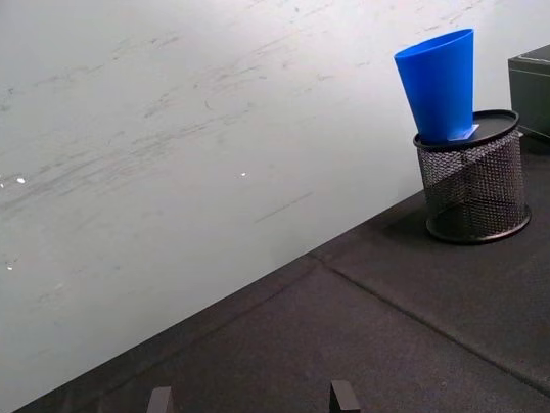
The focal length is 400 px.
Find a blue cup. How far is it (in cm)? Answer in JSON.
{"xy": [434, 69], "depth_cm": 33.0}
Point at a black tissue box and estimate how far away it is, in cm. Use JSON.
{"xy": [535, 71], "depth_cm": 46.3}
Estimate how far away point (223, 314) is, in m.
0.422
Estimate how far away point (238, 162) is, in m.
0.688
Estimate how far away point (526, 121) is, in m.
0.499
